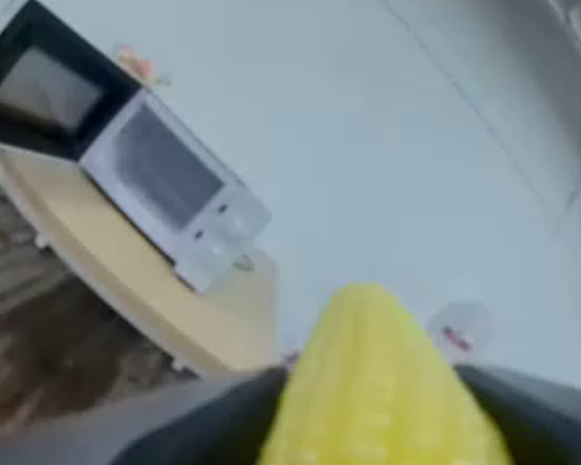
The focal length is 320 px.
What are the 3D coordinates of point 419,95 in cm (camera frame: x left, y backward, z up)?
(-65.7, -147.1, 72.6)

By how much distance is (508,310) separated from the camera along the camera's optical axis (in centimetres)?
167.0

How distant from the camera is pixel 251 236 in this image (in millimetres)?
691

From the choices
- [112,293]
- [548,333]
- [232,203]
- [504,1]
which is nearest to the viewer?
[112,293]

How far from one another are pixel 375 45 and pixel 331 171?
71.3cm

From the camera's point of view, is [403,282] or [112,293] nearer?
[112,293]

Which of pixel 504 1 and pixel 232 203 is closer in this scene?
pixel 232 203

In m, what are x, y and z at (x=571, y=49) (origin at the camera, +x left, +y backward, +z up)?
(-1.894, -1.434, 1.296)

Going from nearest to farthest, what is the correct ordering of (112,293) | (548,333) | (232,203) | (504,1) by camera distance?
1. (112,293)
2. (232,203)
3. (504,1)
4. (548,333)

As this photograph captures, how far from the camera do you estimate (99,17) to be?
1362 mm

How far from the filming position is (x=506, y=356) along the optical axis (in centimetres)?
172.0

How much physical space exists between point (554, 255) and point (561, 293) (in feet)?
1.030

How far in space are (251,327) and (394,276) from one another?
1.023 metres

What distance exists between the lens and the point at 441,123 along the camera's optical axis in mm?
1493

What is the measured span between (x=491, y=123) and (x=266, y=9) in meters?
1.383

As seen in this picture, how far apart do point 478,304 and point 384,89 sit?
4.214ft

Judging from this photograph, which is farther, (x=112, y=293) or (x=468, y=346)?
(x=468, y=346)

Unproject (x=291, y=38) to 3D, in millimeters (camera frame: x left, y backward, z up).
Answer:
(30, -1415, 947)

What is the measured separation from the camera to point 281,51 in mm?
1421

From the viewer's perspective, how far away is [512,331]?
5.561 ft

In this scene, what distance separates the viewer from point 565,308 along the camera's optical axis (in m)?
1.705

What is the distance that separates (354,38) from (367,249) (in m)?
1.090

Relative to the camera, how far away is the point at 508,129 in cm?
150.9
